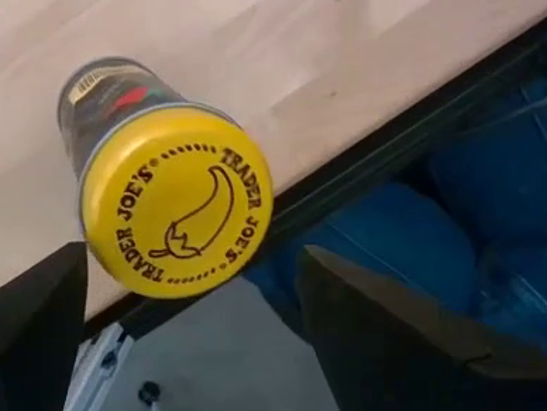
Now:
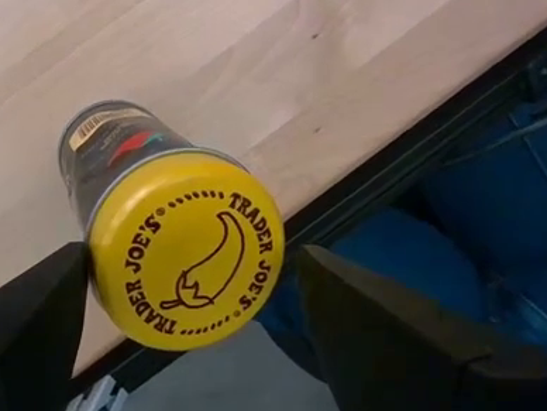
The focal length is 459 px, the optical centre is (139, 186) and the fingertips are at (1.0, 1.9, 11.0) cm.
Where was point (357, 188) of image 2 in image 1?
[368, 154]
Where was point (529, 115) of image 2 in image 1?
[544, 89]
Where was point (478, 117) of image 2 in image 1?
[493, 90]
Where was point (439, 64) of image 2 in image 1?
[460, 33]
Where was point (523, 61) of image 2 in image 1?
[544, 35]
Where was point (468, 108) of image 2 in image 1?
[484, 79]
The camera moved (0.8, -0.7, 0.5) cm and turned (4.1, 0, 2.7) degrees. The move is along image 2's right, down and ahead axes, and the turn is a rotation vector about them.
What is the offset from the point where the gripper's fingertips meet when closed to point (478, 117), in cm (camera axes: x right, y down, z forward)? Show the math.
In image 1: (493, 90)
Lens distortion: small, but there's too little parallax to triangulate reliably
Estimated depth ~ 24.9 cm
Right of the camera ~ 18.7 cm
Down from the camera ~ -3.7 cm
From the fingertips = (right, down, depth) - fingertips = (18.7, -3.7, 24.9) - (1.0, 1.9, 11.0) = (17.7, -5.6, 13.9) cm
Between the fingers? no
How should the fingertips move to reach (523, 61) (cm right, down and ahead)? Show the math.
In image 1: (544, 35)
Lens distortion: small
Without the rotation = (544, 35) rotated by (-4.1, 0, -2.7) degrees = (528, 52)
Parallax in y = 52 - 61 = -9 px, too small to triangulate
Estimated depth ~ 24.5 cm
Right of the camera ~ 20.8 cm
Down from the camera ~ -6.7 cm
From the fingertips = (right, down, depth) - fingertips = (20.8, -6.7, 24.5) - (1.0, 1.9, 11.0) = (19.8, -8.6, 13.5) cm
Between the fingers? no
